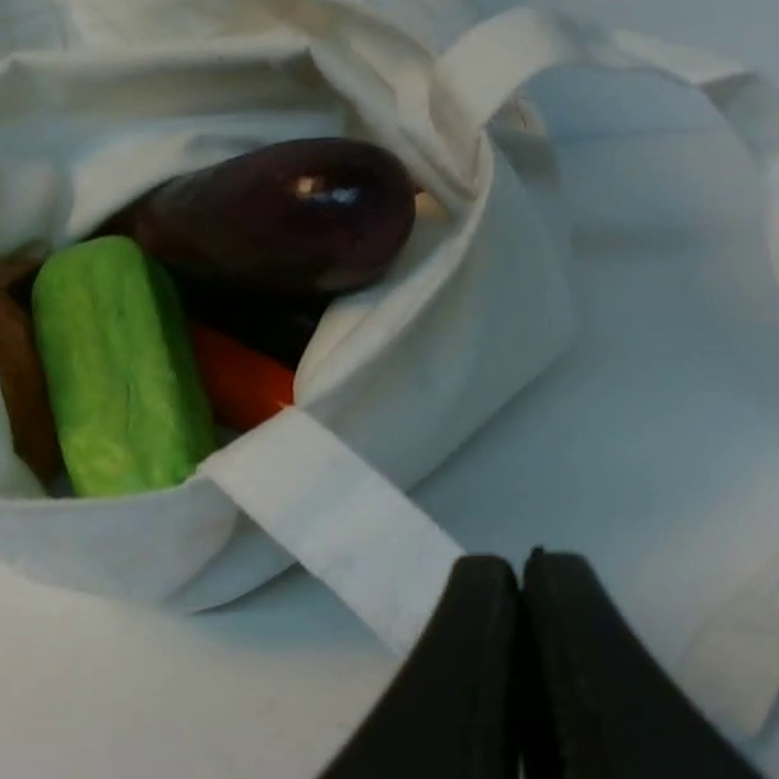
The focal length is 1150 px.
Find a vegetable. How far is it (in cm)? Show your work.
Position in the image: (110, 324)
Edges: (50, 385), (189, 348)
Apparent size = √((189 − 50)² + (385 − 348)²) = 144 px
Real size ≈ 4.1 cm
Distance from the camera = focal length × real size / apparent size = 1150 × 4.1 / 144 = 32.7 cm
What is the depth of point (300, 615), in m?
0.33
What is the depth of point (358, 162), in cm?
32.8
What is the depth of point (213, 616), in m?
0.33
